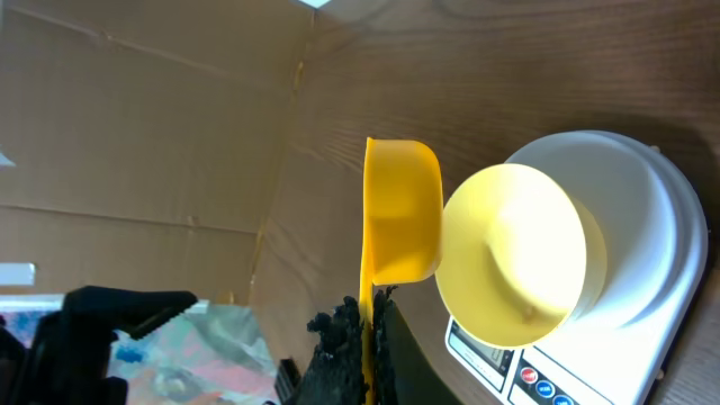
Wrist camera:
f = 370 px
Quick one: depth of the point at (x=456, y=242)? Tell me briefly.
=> Relative to the camera, the point at (x=456, y=242) sits at a depth of 294 mm.
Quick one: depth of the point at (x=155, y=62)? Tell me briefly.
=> Relative to the camera, the point at (x=155, y=62) sits at a depth of 786 mm.
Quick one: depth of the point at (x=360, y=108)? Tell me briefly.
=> Relative to the camera, the point at (x=360, y=108) sits at a depth of 618 mm.
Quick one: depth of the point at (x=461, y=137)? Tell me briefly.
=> Relative to the camera, the point at (x=461, y=137) sits at a depth of 401 mm.
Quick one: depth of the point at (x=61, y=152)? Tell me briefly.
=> Relative to the camera, the point at (x=61, y=152) sits at a depth of 754 mm.
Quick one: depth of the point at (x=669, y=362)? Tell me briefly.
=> Relative to the camera, the point at (x=669, y=362) sits at a depth of 218 mm.
